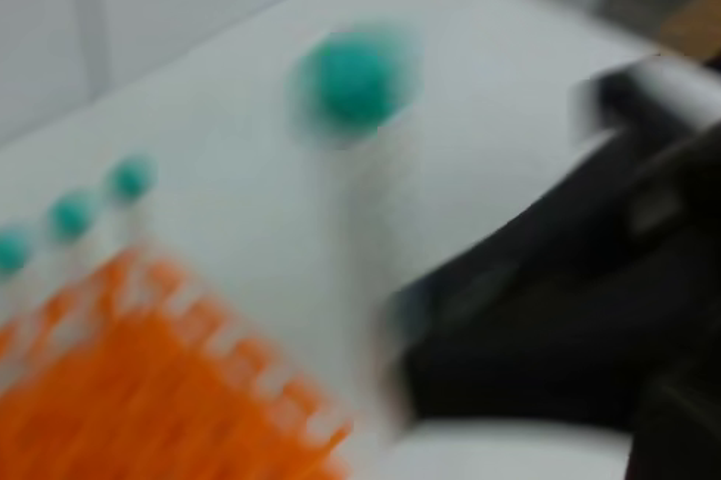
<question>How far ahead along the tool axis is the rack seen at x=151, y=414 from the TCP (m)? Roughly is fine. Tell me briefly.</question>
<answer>Around 0.27 metres forward.</answer>
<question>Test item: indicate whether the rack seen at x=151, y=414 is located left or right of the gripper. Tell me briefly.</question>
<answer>The answer is left.</answer>
